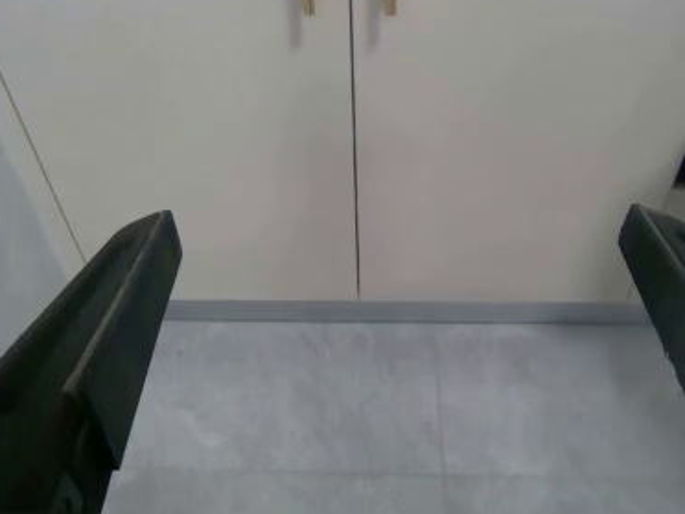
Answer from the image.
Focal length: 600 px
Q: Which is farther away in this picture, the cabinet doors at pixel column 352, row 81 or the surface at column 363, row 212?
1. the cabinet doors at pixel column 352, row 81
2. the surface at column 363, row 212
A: 2. the surface at column 363, row 212
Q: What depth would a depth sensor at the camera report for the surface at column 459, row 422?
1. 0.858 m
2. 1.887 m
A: 1. 0.858 m
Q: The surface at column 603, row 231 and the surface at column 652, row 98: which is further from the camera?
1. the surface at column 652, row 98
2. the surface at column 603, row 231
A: 2. the surface at column 603, row 231
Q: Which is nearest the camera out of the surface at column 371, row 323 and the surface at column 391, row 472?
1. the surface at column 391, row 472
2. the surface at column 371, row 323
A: 1. the surface at column 391, row 472
